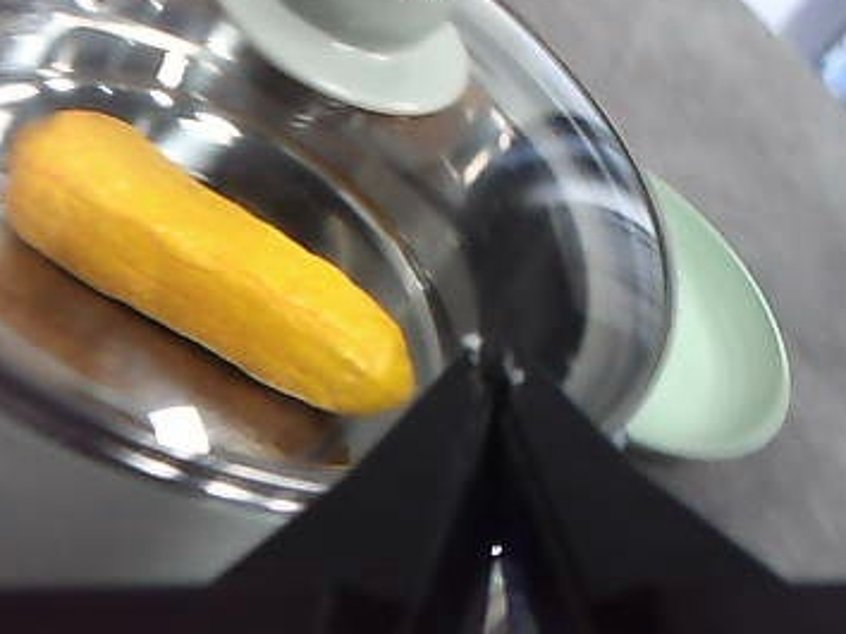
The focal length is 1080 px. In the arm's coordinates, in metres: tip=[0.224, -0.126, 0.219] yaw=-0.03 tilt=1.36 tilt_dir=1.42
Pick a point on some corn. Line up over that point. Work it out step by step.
Corn: at (199, 257)
Where the gripper would land: below the picture
Gap right in the picture ≈ -0.024 m
Gap up in the picture ≈ 0.144 m
Picture right, in the arm's axes = (cos(yaw), sin(yaw)) = (cos(-0.03), sin(-0.03)) = (1.000, -0.030)
Picture up, in the arm's axes = (-sin(yaw), cos(yaw)) = (0.030, 1.000)
Move = gap right × picture right + gap up × picture up = -0.024 × (1.000, -0.030) + 0.144 × (0.030, 1.000) = (-0.020, 0.145) m
New position = tip + move = (0.224, -0.126) + (-0.020, 0.145) = (0.204, 0.019) m
Length of the move = √((-0.020)² + 0.145²) = 0.146 m
Lined up to begin with (within 0.02 m)? 0.146 ≥ 0.02, so no
